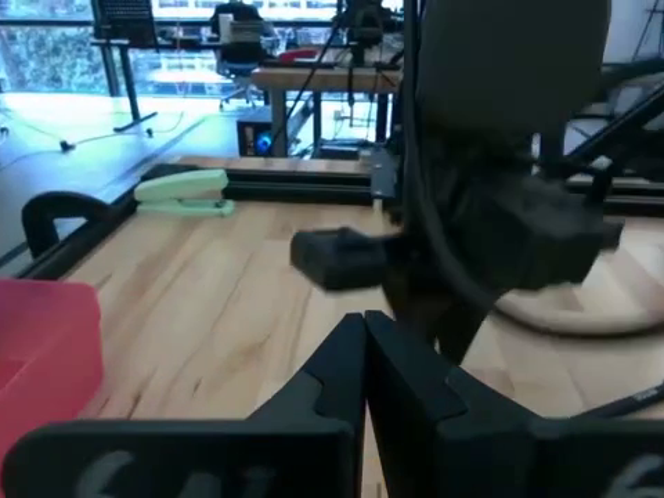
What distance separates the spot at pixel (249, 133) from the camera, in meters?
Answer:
2.51 m.
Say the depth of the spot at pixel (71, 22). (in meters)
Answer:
4.01 m.
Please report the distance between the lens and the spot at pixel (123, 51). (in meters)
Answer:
3.81 m.
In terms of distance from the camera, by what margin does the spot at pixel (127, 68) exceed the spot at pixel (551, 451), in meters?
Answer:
3.85 m.
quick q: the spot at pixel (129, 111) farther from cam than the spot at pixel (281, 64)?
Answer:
Yes.
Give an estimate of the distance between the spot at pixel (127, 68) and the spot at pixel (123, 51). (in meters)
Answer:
0.14 m.
